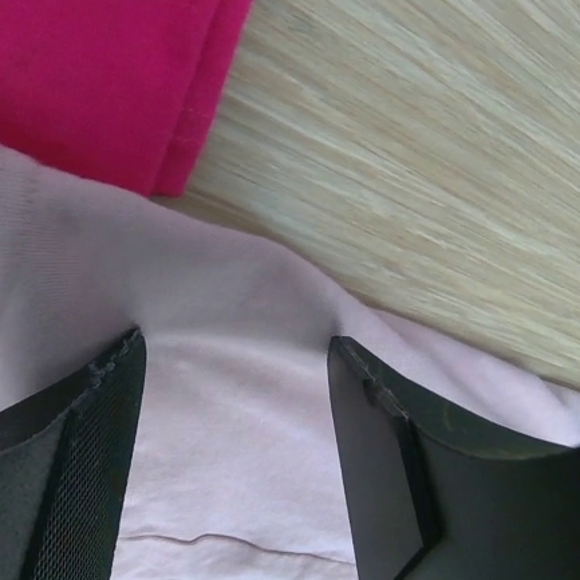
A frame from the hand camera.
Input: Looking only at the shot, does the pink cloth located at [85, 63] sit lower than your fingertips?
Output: No
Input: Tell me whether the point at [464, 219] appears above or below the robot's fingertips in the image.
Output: Above
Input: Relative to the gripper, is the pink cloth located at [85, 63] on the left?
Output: Yes
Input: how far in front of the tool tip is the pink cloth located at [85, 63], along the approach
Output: 0.021m
